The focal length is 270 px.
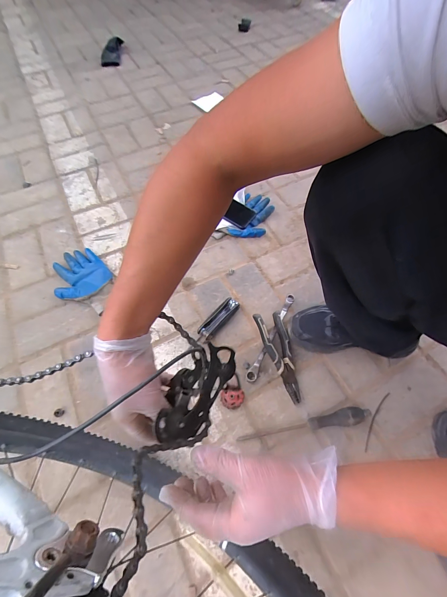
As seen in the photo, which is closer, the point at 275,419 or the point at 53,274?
the point at 275,419

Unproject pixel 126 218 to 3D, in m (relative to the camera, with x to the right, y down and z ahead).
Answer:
(-0.281, -0.231, 0.777)

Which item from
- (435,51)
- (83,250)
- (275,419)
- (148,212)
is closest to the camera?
(435,51)

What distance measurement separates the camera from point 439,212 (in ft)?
0.750

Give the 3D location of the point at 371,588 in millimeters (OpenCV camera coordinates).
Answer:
(235, 460, 427)

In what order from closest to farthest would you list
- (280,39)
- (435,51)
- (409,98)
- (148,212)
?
(435,51)
(409,98)
(148,212)
(280,39)

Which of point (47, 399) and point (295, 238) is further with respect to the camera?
point (295, 238)

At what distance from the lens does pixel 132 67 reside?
1.107 metres

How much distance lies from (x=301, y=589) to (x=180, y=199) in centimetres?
47.6

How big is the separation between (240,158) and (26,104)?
49.97 inches

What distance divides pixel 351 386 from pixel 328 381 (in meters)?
0.047

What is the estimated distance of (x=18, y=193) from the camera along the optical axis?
81.9 cm

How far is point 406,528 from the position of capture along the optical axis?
21.7 centimetres

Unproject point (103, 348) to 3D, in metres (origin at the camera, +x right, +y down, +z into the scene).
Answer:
(-0.119, 0.049, 0.267)

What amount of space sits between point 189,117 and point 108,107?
1.002 ft

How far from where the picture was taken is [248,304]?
65.0cm

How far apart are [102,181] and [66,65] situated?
0.720m

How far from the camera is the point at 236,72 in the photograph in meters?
1.133

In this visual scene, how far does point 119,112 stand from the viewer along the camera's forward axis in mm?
983

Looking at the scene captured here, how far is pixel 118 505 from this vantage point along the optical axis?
0.467 meters

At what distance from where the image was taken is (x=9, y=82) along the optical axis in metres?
1.101

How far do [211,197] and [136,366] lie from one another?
7.43 inches
